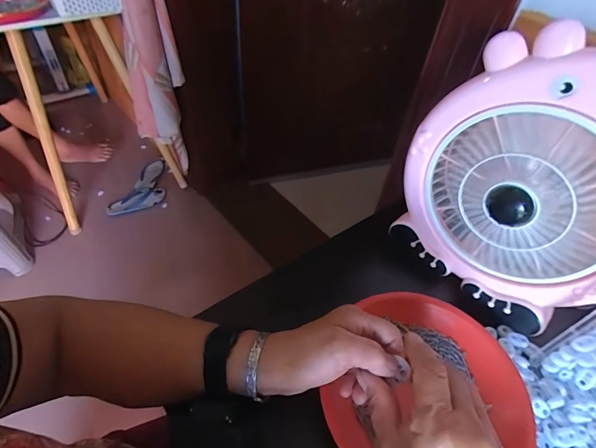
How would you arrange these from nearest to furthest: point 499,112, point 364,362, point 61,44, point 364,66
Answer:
point 364,362
point 499,112
point 364,66
point 61,44

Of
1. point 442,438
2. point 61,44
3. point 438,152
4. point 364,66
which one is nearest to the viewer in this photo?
point 442,438

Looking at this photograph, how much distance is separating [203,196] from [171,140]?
0.36 m

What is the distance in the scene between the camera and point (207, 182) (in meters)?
1.61

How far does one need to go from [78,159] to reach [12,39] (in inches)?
25.21

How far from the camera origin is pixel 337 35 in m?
1.31

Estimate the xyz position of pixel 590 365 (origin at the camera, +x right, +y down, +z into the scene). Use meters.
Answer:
(0.287, 0.138, 0.348)

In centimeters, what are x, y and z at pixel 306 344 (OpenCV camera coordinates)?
(0.7, 9.2, 27.4)

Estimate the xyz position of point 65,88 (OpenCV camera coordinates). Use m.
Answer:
(-1.213, -0.705, 1.857)

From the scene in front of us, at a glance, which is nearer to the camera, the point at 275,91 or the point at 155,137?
the point at 155,137

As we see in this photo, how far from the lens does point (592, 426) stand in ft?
1.09

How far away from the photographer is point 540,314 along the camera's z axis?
381mm

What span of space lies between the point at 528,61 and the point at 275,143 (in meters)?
1.33

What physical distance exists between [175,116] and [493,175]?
110.4 centimetres

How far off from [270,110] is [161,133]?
0.49 meters

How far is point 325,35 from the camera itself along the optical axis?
1293mm

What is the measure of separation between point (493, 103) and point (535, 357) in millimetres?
268

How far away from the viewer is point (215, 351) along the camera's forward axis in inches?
11.49

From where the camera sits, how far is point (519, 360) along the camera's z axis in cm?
37.6

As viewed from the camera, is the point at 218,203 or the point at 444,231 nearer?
the point at 444,231

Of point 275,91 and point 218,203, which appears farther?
point 218,203

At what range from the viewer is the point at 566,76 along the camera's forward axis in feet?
0.94

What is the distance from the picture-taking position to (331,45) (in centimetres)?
133.3
